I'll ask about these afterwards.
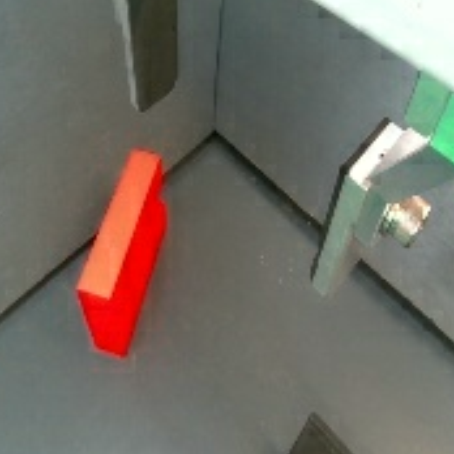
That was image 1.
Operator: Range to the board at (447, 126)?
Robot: 3.6 inches
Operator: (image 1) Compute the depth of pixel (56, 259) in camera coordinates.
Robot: 12.9 inches
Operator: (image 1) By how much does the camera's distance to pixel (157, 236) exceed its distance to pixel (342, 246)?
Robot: 8.5 inches
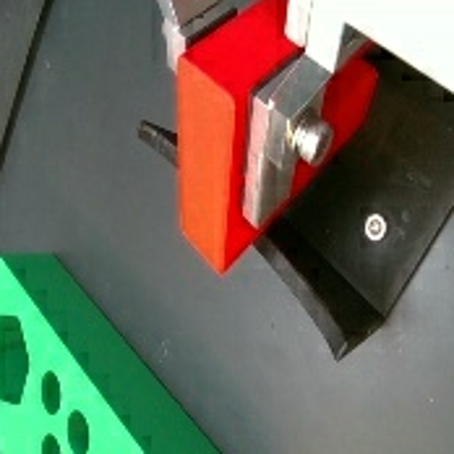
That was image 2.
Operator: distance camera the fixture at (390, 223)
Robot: 7.9 inches
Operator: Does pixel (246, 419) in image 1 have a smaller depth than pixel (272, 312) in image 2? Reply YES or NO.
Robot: NO
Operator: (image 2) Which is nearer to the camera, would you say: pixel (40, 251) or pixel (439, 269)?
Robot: pixel (439, 269)
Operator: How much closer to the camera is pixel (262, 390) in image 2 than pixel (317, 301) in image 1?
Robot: 3.7 inches
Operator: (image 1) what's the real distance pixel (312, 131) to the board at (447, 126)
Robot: 11.0 inches
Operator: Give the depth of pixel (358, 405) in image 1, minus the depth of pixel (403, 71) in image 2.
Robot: 3.6 inches
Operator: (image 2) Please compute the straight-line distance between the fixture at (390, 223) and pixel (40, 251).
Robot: 11.3 inches
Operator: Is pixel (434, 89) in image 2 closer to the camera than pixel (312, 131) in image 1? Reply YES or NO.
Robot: YES
